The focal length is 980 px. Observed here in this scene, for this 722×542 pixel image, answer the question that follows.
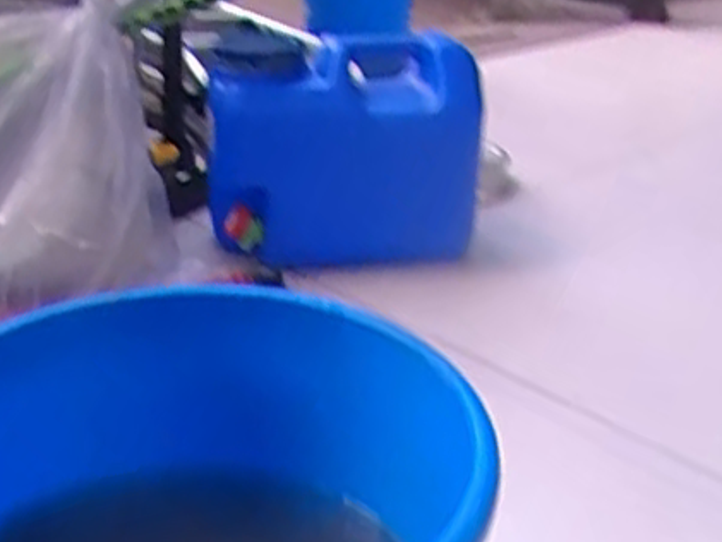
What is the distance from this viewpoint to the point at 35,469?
0.555 metres

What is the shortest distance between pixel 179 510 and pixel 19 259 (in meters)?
0.474

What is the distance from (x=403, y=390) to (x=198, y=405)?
0.438 ft

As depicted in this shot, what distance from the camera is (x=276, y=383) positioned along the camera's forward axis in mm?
529

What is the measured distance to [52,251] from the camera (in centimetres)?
94.7

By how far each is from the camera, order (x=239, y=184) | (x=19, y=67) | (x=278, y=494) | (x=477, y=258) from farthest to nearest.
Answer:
(x=477, y=258), (x=239, y=184), (x=19, y=67), (x=278, y=494)

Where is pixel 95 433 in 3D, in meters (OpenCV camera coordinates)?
(-0.152, 0.093, 0.557)

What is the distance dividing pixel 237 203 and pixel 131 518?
0.627 m

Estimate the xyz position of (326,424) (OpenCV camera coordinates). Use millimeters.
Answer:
(-18, 82, 520)

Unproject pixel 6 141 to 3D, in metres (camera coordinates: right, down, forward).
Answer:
(-0.344, -0.125, 0.944)

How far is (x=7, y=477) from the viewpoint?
55.5 centimetres

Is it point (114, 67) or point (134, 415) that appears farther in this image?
point (114, 67)

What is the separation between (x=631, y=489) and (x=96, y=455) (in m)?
0.502

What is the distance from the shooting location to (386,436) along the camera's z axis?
0.495 meters

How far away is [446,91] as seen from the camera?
1112 mm

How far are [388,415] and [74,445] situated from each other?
19.1cm

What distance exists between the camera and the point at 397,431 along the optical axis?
0.488 meters

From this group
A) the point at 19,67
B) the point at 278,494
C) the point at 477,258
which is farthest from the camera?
the point at 477,258

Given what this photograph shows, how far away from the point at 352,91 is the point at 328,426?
27.02 inches

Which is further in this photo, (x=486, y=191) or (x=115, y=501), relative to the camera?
(x=486, y=191)

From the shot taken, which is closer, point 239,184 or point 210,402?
point 210,402

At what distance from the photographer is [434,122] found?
1123 millimetres

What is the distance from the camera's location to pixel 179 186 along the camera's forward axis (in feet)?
4.251
